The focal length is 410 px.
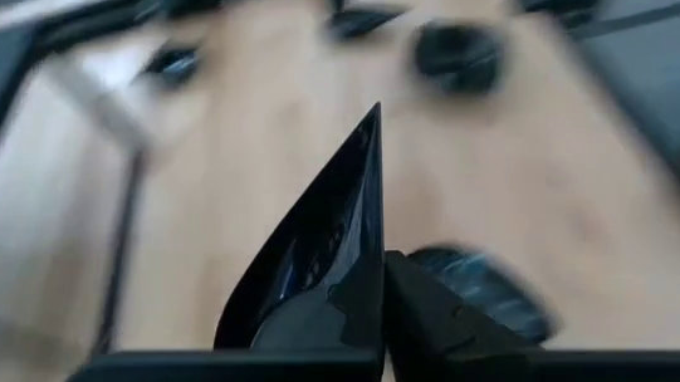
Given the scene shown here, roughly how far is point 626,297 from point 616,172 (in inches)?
3.67

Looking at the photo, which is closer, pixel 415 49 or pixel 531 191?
pixel 531 191

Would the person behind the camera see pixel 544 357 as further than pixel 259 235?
No

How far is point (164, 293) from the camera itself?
1.006ft

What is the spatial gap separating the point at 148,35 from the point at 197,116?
0.194 metres

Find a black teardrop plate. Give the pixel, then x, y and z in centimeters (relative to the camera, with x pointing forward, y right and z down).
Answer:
(313, 255), at (10.9, -0.7, 1.7)

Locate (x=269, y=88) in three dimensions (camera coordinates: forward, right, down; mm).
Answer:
(416, -71, -104)

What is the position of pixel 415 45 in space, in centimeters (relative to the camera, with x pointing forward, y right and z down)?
(37.0, 6.8, -13.1)

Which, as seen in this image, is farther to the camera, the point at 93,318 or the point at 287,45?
the point at 287,45

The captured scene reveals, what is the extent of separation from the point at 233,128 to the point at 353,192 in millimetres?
310

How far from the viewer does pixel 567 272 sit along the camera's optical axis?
25.2 cm

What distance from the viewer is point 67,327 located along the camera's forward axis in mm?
308

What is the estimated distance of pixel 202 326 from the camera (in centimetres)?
28.4

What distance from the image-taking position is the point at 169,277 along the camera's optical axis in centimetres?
31.4

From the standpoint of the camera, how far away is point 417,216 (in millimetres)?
297

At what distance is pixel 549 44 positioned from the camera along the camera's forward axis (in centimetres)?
36.9

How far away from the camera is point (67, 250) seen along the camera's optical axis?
35.1 cm

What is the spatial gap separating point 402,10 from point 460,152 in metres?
0.195
